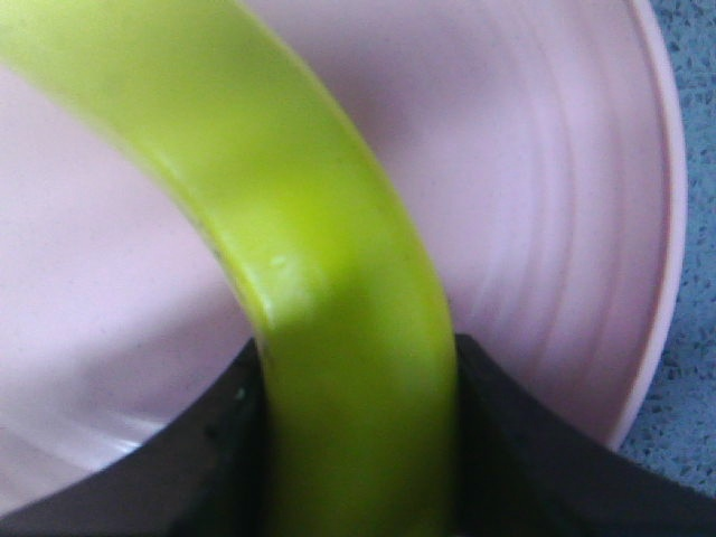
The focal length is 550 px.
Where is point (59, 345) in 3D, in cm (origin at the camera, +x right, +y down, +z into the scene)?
(-6.7, 2.2, 12.5)

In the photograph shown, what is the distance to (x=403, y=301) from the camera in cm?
8.8

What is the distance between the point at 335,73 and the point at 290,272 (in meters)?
0.065

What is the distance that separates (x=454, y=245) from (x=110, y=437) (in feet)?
0.294

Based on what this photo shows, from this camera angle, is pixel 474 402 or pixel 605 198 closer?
pixel 474 402

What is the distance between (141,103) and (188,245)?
1.95 inches

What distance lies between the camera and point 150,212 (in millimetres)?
128

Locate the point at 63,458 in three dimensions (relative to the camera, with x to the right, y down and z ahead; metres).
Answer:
(-0.065, 0.046, 0.122)

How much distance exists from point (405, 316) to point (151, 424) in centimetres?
7.2

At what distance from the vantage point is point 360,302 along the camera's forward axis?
86 millimetres

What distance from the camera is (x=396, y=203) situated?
9.2 centimetres

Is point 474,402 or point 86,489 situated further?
point 474,402

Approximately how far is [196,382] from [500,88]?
9.8 centimetres

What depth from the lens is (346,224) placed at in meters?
0.086

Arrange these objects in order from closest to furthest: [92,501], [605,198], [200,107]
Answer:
[92,501], [200,107], [605,198]

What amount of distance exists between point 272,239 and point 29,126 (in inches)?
3.04

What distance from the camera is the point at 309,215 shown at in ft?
0.280

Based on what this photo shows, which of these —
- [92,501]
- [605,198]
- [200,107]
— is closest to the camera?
[92,501]

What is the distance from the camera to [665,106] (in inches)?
4.50

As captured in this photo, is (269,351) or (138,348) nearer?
(269,351)

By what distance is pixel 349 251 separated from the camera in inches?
3.38

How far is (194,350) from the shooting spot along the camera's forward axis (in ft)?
0.420

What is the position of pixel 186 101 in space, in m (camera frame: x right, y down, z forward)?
(-0.026, -0.022, 0.084)
